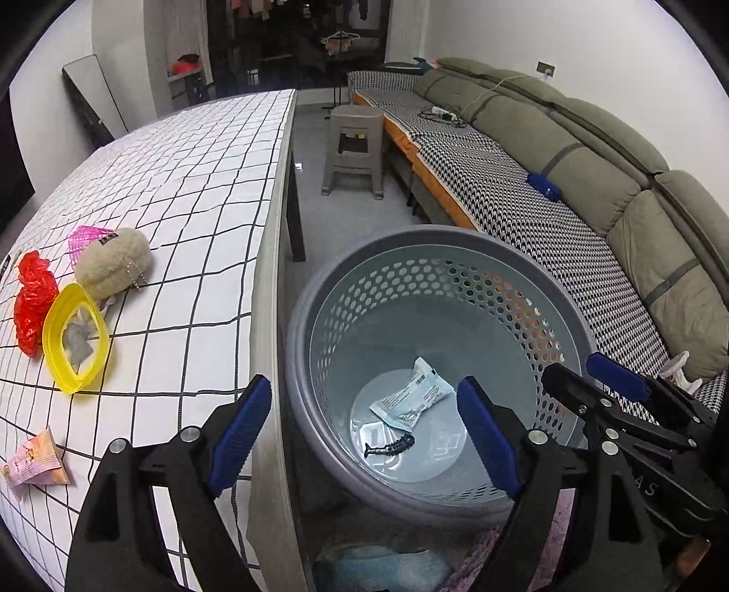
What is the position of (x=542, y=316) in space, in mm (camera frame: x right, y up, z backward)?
(184, -12, -248)

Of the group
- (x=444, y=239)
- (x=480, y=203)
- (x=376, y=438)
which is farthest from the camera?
(x=480, y=203)

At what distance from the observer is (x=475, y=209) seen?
816mm

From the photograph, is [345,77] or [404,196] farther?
[345,77]

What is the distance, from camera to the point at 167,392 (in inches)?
5.04

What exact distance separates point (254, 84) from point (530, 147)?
10.641 feet

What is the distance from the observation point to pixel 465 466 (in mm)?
326

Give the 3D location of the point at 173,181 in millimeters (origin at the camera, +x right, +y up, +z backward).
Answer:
(-254, 164, -279)

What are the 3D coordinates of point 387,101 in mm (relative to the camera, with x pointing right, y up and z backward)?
(162, 1514, -1667)

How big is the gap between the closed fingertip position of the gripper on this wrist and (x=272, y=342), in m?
0.063

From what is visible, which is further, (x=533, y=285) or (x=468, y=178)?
(x=468, y=178)

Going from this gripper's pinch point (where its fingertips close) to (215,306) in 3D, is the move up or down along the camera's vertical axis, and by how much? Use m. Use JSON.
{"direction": "up", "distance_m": 0.034}

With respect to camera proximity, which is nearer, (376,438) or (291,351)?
(291,351)

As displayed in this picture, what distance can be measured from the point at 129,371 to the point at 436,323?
33.5 centimetres

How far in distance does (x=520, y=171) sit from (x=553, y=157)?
19.3 centimetres

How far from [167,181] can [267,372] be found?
323 mm

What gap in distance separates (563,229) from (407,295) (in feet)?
2.711

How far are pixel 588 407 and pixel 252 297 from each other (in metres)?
0.205

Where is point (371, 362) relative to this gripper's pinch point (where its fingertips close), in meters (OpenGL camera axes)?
(0.009, -0.044, -0.251)

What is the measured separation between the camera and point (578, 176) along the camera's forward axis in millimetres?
844

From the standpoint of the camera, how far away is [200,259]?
0.633 ft

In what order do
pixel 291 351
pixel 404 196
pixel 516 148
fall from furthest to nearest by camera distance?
pixel 404 196 > pixel 516 148 > pixel 291 351

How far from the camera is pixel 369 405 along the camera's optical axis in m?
0.403

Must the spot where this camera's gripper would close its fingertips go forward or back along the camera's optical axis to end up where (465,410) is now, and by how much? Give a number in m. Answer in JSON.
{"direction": "back", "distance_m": 0.029}

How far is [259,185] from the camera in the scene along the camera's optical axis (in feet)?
0.858

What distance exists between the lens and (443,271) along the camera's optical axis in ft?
0.984

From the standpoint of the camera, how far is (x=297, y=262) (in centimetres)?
120.8
